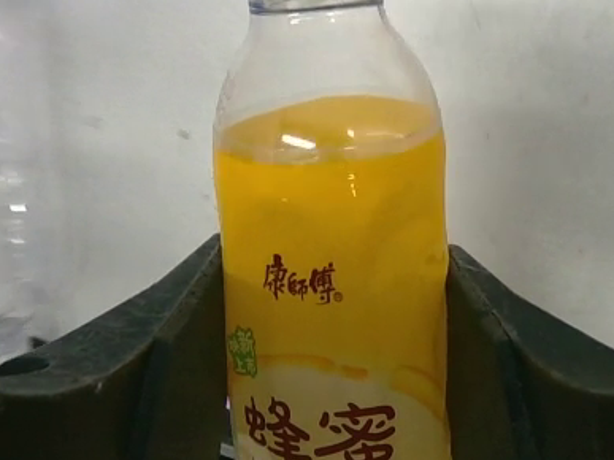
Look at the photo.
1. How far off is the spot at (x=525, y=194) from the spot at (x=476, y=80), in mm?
Roughly 52 millimetres
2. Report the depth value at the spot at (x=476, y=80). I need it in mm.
Roughly 250 millimetres
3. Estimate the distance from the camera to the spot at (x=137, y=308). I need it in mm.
Roughly 102 millimetres
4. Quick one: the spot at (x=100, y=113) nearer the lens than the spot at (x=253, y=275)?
No
